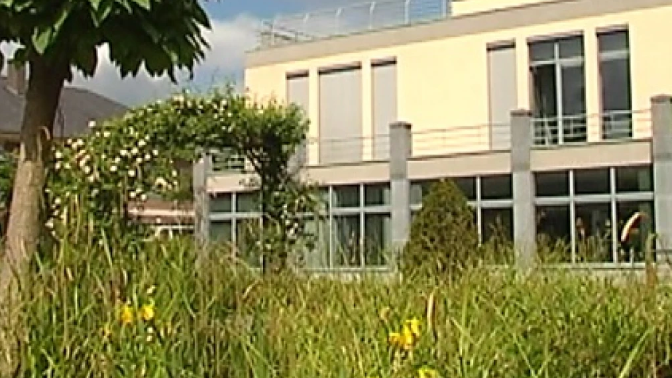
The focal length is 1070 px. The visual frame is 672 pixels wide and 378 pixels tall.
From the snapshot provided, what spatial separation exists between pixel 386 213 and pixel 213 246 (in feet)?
63.0

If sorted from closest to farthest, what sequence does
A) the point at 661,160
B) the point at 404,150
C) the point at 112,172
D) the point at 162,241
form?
the point at 162,241 < the point at 112,172 < the point at 661,160 < the point at 404,150

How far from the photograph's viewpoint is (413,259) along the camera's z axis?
9557 mm

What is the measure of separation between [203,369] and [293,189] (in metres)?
14.5

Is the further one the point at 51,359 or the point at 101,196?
the point at 101,196

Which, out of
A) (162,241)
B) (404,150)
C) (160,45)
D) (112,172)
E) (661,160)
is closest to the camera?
(160,45)

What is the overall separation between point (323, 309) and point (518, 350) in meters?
1.63

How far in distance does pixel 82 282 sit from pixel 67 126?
3278cm

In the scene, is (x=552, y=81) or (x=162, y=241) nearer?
(x=162, y=241)

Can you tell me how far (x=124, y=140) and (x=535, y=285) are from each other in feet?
31.4

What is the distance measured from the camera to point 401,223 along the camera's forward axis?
24.7m

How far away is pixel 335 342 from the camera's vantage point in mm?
5119

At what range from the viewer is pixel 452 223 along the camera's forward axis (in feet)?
58.7

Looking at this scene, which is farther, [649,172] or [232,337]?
[649,172]

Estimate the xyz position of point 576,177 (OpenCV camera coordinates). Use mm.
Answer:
(5150, -245, 22676)

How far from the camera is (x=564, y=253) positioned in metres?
9.60

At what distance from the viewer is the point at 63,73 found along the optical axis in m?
4.91

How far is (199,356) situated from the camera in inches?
203

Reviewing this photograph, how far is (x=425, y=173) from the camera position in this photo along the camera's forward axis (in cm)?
2476

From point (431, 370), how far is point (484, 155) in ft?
66.9

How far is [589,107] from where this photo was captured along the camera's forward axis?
23.6 meters

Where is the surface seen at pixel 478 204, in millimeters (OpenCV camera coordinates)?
(3199, 352, 23963)

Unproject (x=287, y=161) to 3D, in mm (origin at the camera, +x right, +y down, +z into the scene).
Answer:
(-901, -516, 20178)
